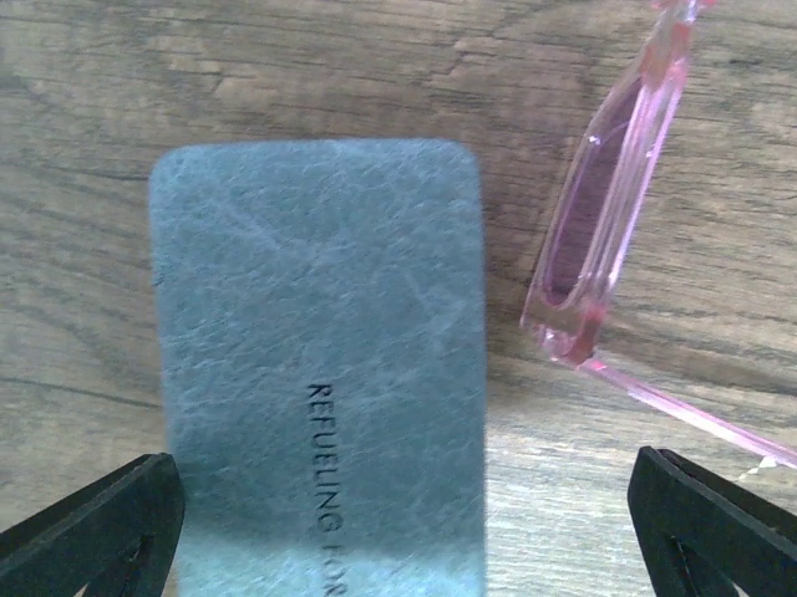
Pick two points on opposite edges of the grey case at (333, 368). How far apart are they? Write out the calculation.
Physical size ~ 6.4 cm
Endpoints: (163, 372), (485, 366)
Size in the image = sqrt((485 - 163)**2 + (372 - 366)**2) = 322 px
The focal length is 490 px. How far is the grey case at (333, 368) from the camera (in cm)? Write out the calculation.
Depth = focal length * physical size / size in the image = 490 * 6.4 / 322 = 9.7 cm
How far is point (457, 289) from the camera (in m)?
0.095
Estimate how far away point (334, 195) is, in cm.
9.3
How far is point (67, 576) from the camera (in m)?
0.065
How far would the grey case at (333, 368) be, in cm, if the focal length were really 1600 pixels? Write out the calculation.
Depth = focal length * physical size / size in the image = 1600 * 6.4 / 322 = 31.8 cm
